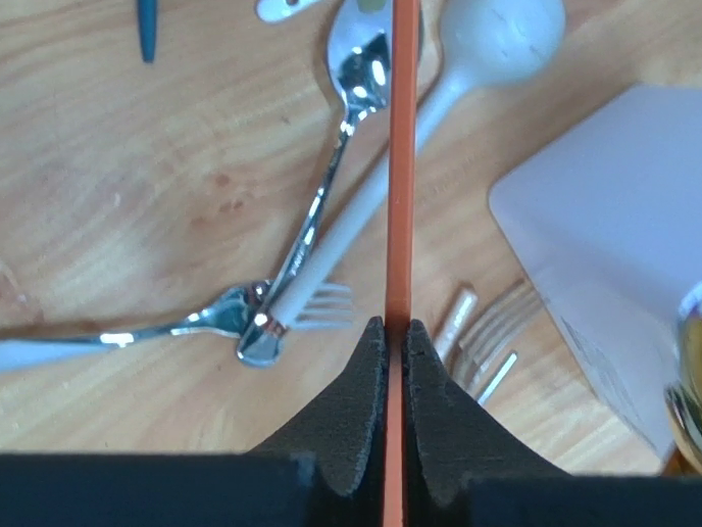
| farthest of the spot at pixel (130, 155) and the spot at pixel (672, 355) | the spot at pixel (130, 155) |
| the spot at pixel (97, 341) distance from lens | 27.2 cm |
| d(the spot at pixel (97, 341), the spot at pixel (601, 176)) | 20.5 cm |
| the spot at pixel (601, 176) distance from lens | 23.5 cm |
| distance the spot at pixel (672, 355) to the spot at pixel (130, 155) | 19.9 cm |
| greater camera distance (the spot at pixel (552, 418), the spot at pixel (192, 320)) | the spot at pixel (552, 418) |
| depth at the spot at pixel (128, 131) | 25.1 cm |
